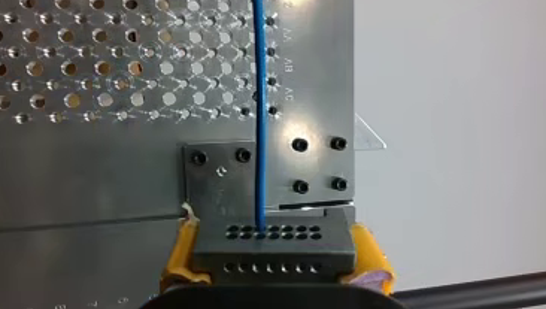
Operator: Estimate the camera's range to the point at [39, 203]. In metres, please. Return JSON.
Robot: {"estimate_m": 0.286}
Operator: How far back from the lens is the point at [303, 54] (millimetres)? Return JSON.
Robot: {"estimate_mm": 318}
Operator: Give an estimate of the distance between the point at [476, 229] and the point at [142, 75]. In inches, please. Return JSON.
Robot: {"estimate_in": 12.3}
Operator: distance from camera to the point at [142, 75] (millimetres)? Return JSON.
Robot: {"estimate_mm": 294}
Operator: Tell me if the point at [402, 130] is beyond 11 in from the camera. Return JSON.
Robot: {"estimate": true}
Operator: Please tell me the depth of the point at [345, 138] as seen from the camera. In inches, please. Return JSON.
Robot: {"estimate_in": 13.0}
